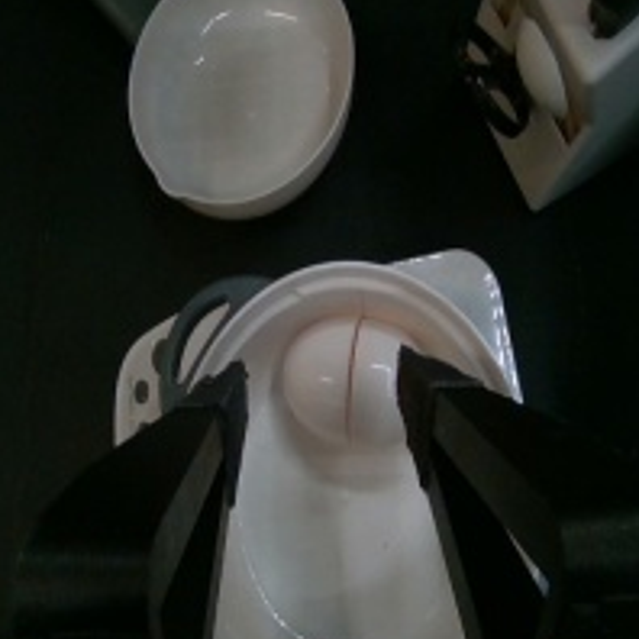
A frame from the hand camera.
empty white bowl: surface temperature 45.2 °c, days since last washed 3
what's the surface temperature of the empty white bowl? 45.2 °c
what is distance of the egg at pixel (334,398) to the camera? 7.2 inches
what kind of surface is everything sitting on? a plain dark, nearly black surface
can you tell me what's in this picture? a dark gripper reaches over a white container holding a white, egg-like object with a line down its middle, with an empty white bowl and a pale box nearby on a dark surface.
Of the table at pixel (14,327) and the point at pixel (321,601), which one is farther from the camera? the table
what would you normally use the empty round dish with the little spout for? holding or pouring food or liquids
